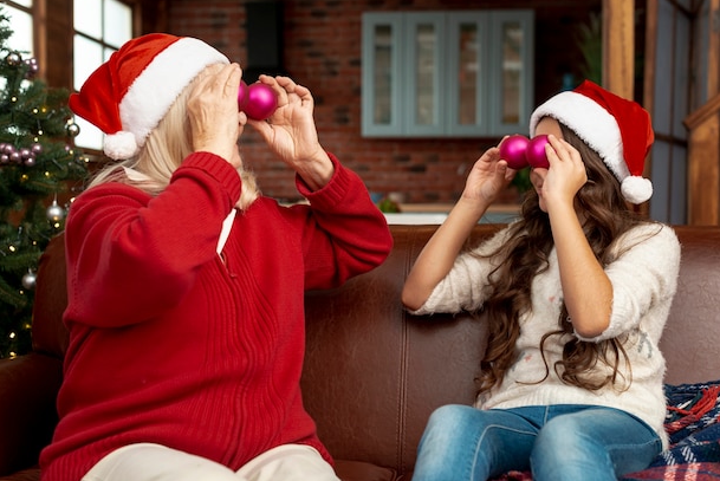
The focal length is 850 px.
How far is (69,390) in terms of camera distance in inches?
54.3

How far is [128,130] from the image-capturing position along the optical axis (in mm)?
1494

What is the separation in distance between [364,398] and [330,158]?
1.69 feet

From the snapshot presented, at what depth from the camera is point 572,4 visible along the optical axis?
682cm

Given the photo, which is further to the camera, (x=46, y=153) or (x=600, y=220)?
(x=46, y=153)

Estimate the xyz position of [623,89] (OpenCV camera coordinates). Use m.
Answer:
(1.06, -0.61, 3.41)

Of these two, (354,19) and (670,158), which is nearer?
(670,158)

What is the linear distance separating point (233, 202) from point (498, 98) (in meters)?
5.54

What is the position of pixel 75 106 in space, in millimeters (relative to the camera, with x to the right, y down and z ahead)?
(-506, -237, 1509)

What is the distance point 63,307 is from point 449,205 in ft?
17.1

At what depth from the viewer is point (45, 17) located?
189 inches

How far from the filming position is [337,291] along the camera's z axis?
72.9 inches

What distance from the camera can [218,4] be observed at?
23.6 ft

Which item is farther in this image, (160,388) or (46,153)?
(46,153)

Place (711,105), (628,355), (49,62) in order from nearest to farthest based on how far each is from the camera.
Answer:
(628,355), (711,105), (49,62)

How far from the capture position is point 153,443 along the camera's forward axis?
1287 millimetres

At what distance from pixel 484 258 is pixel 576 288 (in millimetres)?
330

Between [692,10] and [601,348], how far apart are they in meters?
3.32

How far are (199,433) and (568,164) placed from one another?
814 mm

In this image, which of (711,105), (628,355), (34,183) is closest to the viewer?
(628,355)

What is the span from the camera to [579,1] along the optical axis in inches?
269

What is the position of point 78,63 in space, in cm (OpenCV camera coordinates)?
(-176, -111, 532)

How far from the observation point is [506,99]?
665cm
